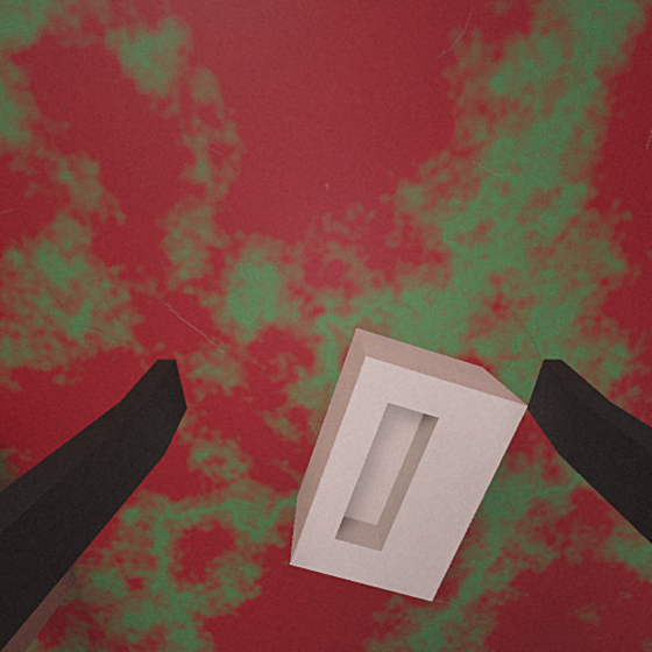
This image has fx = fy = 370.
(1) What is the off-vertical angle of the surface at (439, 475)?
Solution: Approximately 90 deg.
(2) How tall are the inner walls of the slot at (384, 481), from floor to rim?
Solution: Approximately 1.5 centimeters.
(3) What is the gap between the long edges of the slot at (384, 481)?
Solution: Approximately 2.1 centimeters.
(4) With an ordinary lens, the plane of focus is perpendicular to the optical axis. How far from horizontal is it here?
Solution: Approximately 14 deg.
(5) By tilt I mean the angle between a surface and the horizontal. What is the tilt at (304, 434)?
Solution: Approximately 0 deg.
